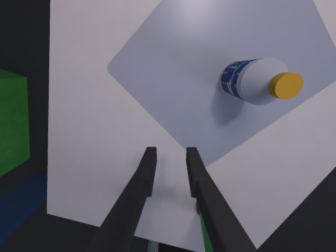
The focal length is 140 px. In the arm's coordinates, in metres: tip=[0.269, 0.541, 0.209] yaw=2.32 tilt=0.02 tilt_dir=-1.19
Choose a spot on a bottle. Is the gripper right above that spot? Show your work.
Bottle: pixel (260, 81)
Where the gripper would land: (173, 102)
Error right in the picture ≈ 0.115 m
Error up in the picture ≈ 0.057 m
Picture right, in the arm's axes = (cos(yaw), sin(yaw)) = (cos(2.32), sin(2.32)) = (-0.681, 0.732)
Picture up, in the arm's axes = (-sin(yaw), cos(yaw)) = (-0.732, -0.681)
Move = error right * picture right + error up * picture up = 0.115 * (-0.681, 0.732) + 0.057 * (-0.732, -0.681) = (-0.120, 0.045) m
Target = tip + move = (0.269, 0.541) + (-0.120, 0.045) = (0.149, 0.586) m
Length of the move = sqrt((-0.120)^2 + 0.045^2) = 0.128 m
Lined up (within 0.02 m)? 0.128 >= 0.02, so no
